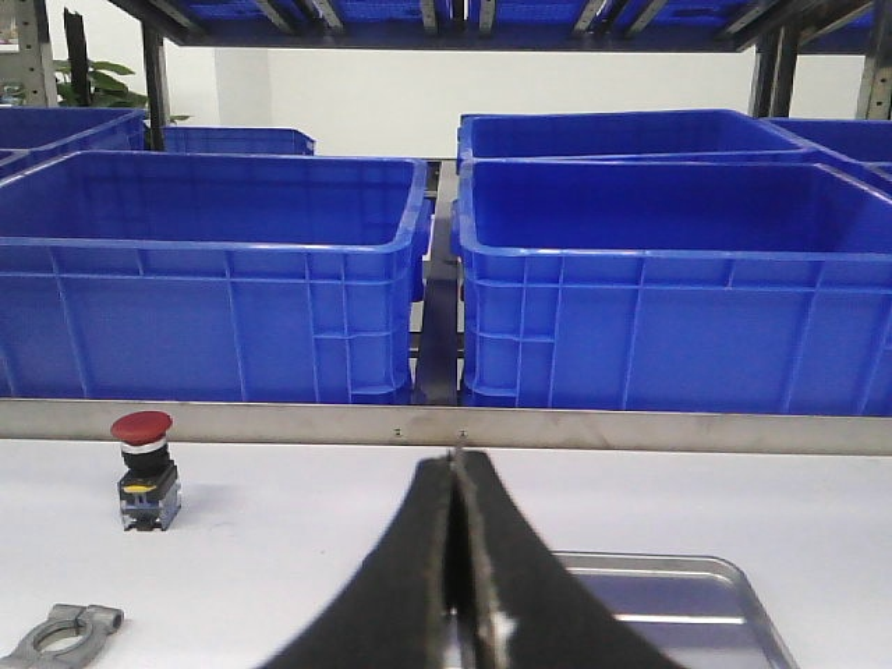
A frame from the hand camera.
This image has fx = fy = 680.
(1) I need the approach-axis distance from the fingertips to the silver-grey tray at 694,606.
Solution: Approximately 8.7 in.
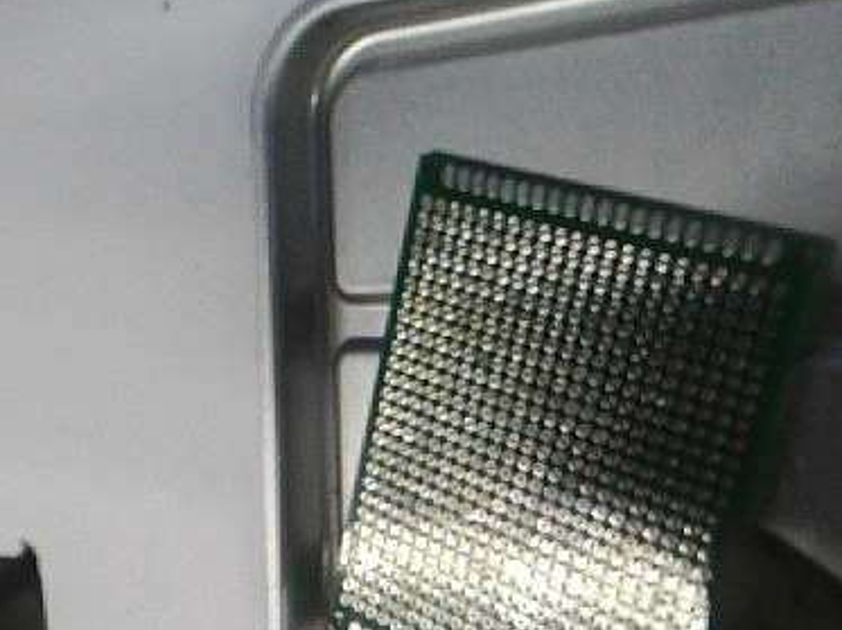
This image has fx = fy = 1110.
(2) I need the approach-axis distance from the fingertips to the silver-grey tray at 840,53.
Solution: Approximately 1.5 in.
